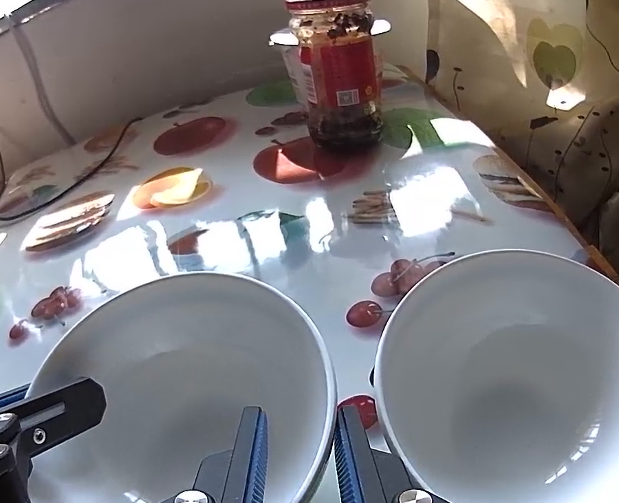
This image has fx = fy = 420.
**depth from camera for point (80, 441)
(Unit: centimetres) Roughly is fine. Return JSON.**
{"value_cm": 13}

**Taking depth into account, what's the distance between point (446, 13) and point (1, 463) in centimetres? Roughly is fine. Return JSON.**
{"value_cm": 52}

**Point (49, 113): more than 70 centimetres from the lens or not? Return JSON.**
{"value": false}

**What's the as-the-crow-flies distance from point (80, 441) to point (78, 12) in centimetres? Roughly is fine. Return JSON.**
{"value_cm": 54}

